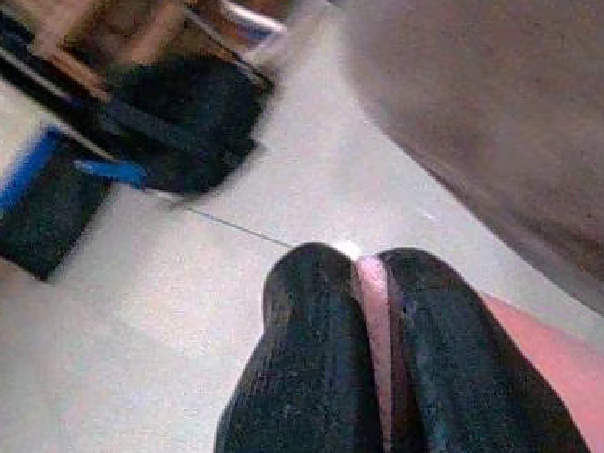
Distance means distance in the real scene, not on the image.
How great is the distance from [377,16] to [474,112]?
116mm

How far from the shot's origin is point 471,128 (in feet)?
0.823

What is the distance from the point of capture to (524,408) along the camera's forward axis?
0.206ft

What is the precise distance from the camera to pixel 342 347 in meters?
0.068

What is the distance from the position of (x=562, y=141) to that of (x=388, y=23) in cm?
14.6

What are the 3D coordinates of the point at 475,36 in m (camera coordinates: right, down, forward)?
(0.068, -0.074, 0.250)

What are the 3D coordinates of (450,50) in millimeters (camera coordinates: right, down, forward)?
(61, -72, 264)

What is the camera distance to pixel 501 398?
0.063m

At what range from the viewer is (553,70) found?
210mm

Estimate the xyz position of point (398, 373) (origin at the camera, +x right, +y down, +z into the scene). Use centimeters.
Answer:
(1.2, 1.8, 7.8)

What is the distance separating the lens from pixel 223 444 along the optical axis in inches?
2.47

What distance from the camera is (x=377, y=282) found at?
3.53 inches

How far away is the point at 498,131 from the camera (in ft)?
0.772

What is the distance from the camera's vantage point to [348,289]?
0.257 feet
